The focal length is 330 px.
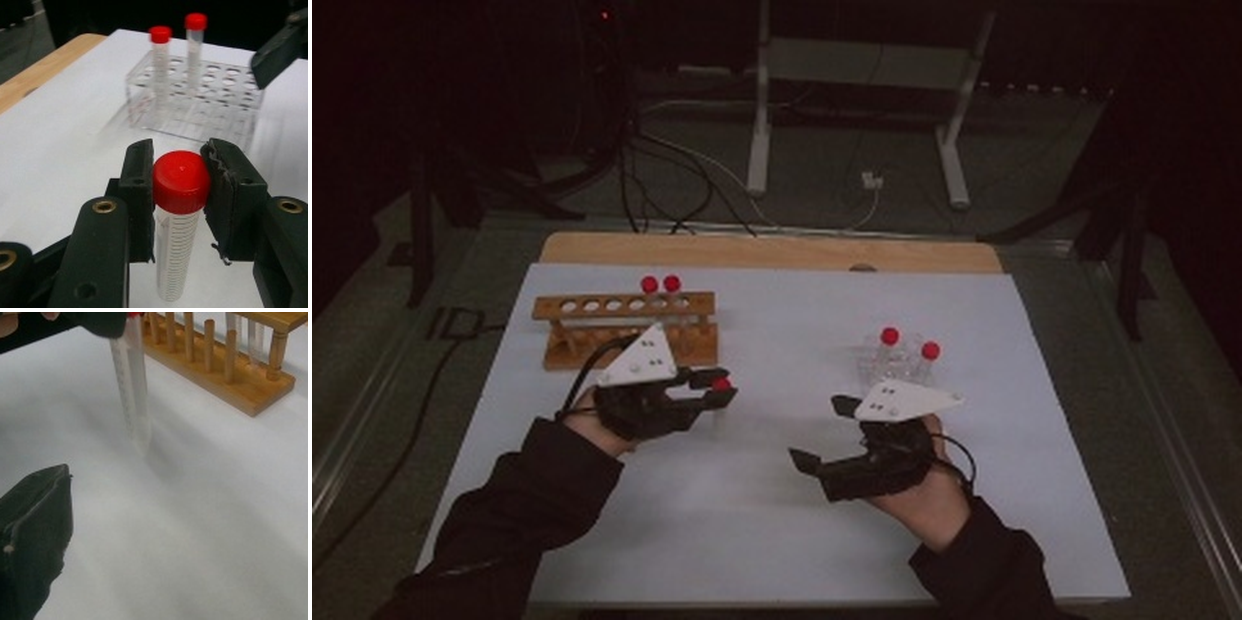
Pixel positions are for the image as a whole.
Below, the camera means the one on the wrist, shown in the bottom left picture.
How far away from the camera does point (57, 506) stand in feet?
0.269

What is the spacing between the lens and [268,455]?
29.1cm

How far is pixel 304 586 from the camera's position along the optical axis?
0.699ft

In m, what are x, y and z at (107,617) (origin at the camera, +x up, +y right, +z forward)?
(-0.099, -0.030, 0.213)

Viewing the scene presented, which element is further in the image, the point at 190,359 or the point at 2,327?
the point at 190,359

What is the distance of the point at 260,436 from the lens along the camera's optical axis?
0.308 m

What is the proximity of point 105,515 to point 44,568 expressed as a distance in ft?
0.631

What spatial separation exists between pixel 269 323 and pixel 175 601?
0.247 meters

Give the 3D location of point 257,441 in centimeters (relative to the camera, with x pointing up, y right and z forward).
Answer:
(2.3, 9.8, 30.3)

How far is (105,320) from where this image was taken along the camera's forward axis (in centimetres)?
14.2

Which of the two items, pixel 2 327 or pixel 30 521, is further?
pixel 2 327

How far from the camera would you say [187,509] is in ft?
0.861

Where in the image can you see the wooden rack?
[223, 350]

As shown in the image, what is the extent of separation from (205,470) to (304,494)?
0.274 feet

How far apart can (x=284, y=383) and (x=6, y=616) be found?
33.5cm

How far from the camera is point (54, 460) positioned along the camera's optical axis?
0.313 metres

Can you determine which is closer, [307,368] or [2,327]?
[2,327]

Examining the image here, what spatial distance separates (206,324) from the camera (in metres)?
0.319
